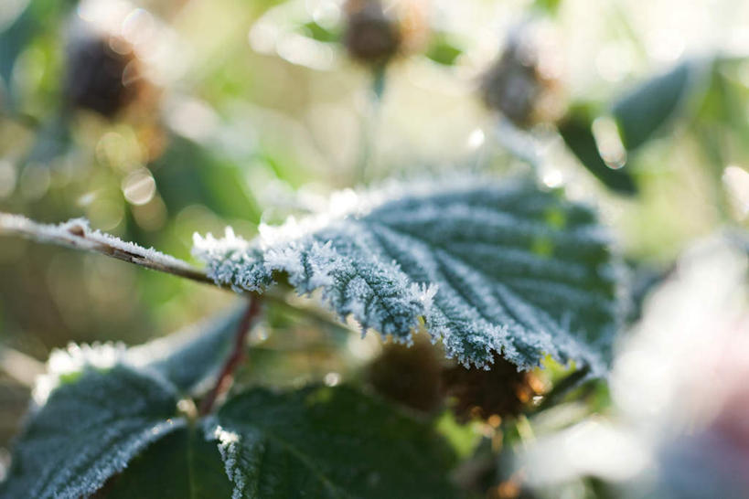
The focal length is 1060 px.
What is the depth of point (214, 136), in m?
0.23
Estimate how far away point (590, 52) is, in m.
0.20
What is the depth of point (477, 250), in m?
0.14
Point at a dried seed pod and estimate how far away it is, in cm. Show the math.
Position in the image: (523, 81)
Edge pixels: (518, 28), (527, 127)
Span in pixels = √((527 - 518)² + (127 - 28)²) = 99 px
Real span ≈ 1.7 cm
Depth = focal length × real span / span in pixels = 1060 × 1.7 / 99 = 18.2 cm
